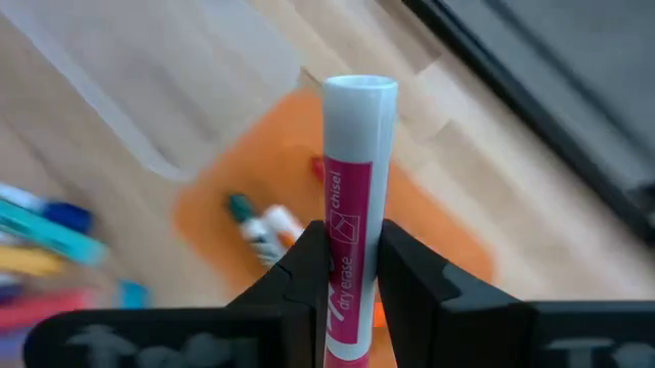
**How far away does the pink marker at x=353, y=184 sit from the point where this was shot?**
8 centimeters

**Quick one: depth of the orange tray at x=440, y=240?**
29 centimeters

**From the camera's point of view, which is nearer: the point at x=528, y=56 or the point at x=143, y=279?**
the point at x=143, y=279

**Depth-wise, the point at x=571, y=249 or the point at x=257, y=231: which comes first?**
the point at x=257, y=231

**Estimate the camera's range to the point at x=333, y=305.**
10 centimeters

